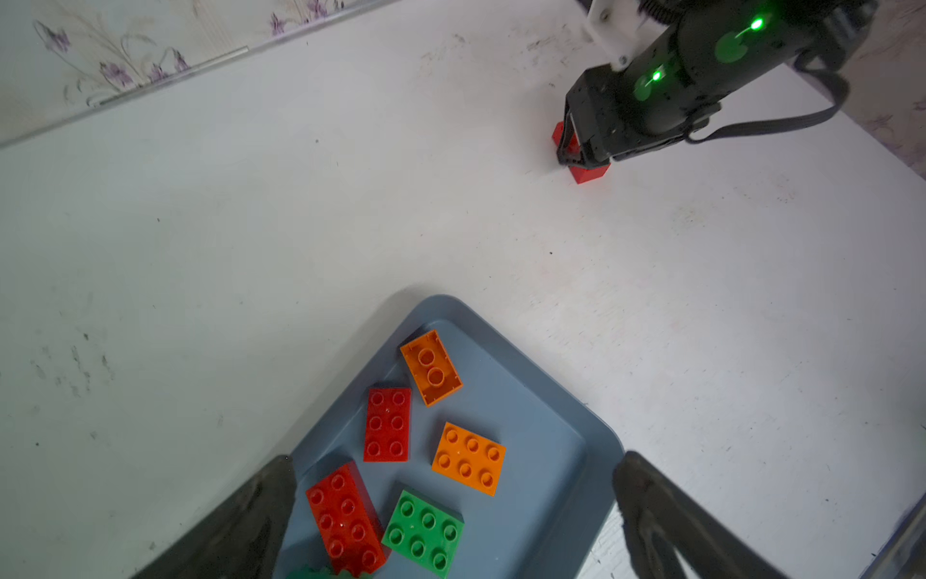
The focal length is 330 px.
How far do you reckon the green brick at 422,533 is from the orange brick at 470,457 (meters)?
About 0.054 meters apart.
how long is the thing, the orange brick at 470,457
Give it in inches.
Roughly 1.9 inches at its longest.
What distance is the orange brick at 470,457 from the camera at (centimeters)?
I'd estimate 23.7 centimeters.
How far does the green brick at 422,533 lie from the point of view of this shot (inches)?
Somewhere near 8.6 inches.
